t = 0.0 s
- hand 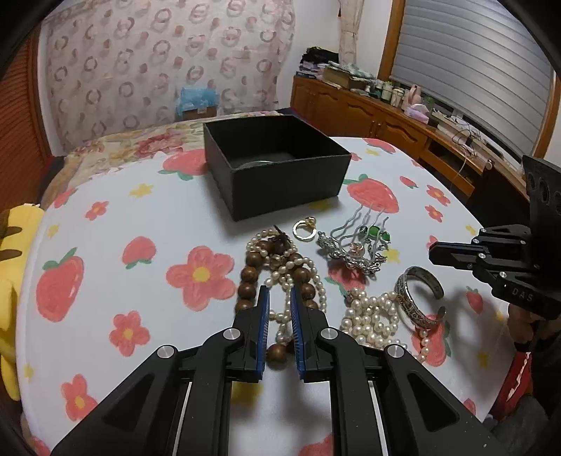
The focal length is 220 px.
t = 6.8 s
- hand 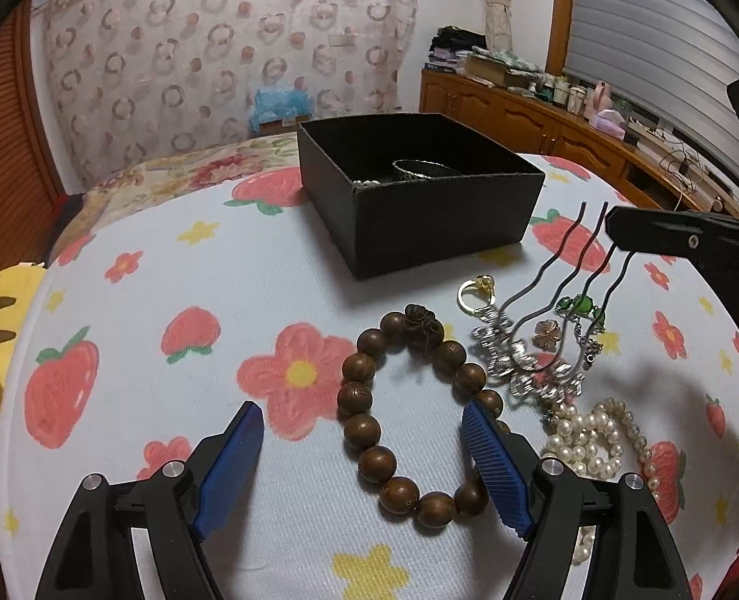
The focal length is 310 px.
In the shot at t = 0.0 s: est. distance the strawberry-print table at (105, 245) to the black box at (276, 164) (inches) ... 7.2
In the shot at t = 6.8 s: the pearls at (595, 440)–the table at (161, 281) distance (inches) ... 10.3
